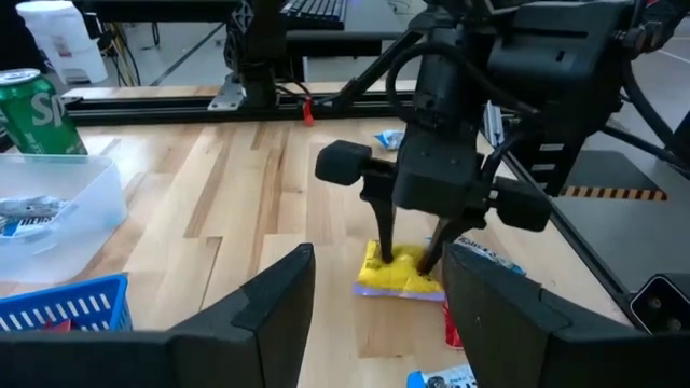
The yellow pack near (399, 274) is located 207 mm from the end effector's fingertips.
